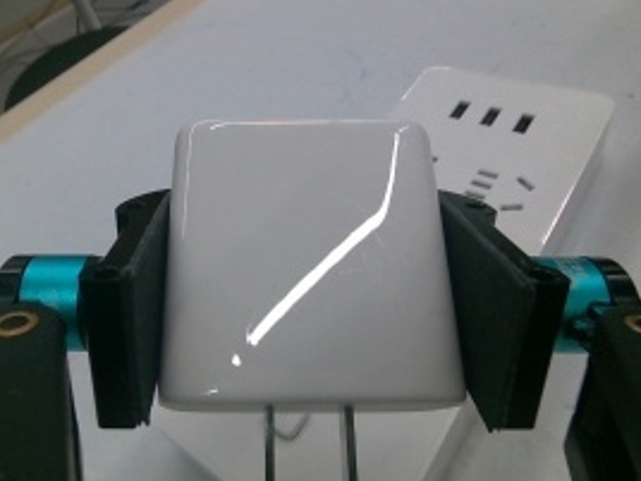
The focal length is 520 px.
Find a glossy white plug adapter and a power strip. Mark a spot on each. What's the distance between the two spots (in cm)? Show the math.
Glossy white plug adapter: pixel (312, 309), depth: about 8.8 cm
Power strip: pixel (515, 132), depth: about 21.8 cm
Gap in the image plane: about 11.4 cm
Depth gap = 21.8 - 8.8 = 13.0 cm
Distance = sqrt(gap in the image plane^2 + depth gap^2) = sqrt(11.4^2 + 13.0^2) = 17.3 cm
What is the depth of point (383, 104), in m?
0.300
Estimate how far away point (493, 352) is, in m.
0.073
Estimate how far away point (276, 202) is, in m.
0.095
